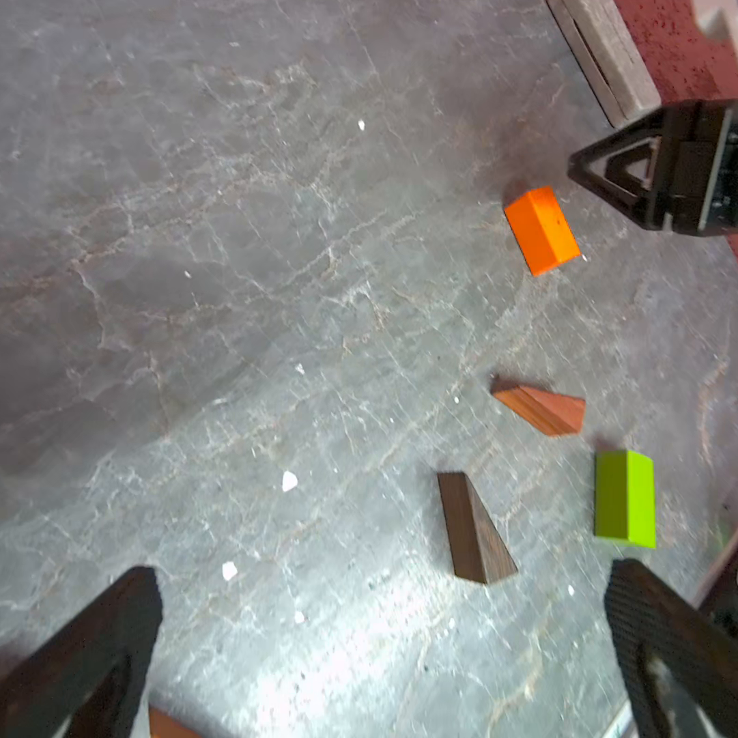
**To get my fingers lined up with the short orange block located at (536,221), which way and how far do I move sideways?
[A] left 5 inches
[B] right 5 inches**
[B]

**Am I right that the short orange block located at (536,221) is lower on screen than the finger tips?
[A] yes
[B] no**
[B]

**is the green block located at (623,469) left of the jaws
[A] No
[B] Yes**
[A]

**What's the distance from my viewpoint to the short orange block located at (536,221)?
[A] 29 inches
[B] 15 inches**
[B]

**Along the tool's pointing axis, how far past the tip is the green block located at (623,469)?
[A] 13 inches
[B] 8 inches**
[B]

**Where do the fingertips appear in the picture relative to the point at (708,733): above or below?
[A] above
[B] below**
[A]

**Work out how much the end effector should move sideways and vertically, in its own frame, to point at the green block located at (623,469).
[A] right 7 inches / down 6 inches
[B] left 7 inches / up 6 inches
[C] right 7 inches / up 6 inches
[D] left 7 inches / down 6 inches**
[A]

